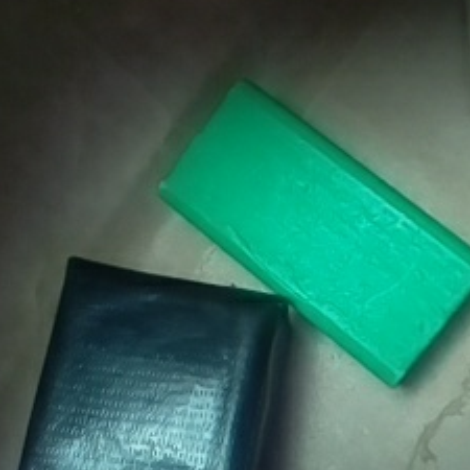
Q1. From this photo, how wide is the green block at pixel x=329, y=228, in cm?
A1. 2.9 cm

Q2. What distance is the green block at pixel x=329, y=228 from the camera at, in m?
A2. 0.129 m

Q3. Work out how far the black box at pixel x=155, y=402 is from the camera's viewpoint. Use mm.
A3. 122 mm

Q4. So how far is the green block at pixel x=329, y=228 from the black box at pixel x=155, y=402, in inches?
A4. 1.8 in

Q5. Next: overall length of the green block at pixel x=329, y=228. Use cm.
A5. 6.1 cm

